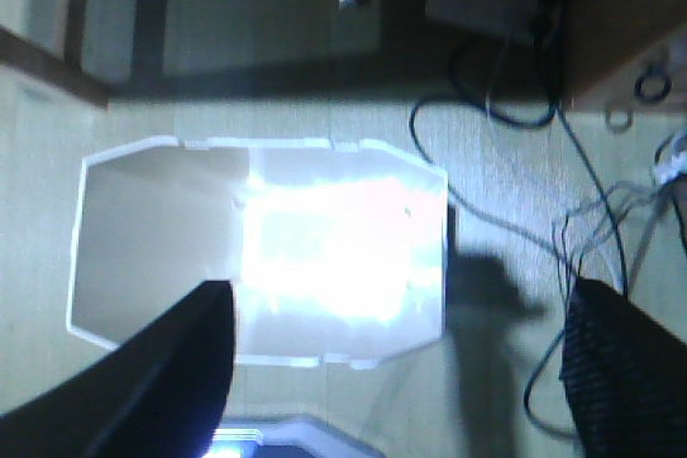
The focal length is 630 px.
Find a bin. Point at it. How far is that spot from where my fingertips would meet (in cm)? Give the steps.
Where the fingertips would meet: pixel (409, 325), depth ≈ 12.0 cm
Bin: pixel (259, 253), depth ≈ 85.1 cm
Ahead = object depth - fingertip depth = 85.1 - 12.0 = 73.1 cm
Right of the fingertips ≈ -20.1 cm
Down from the fingertips ≈ 8.5 cm
Distance = sqrt(ahead^2 + right^2 + down^2) = sqrt(73.1^2 + (-20.1)^2 + 8.5^2) = 76.3 cm
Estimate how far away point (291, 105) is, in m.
1.02
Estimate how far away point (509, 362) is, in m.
0.97
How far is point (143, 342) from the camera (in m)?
0.09
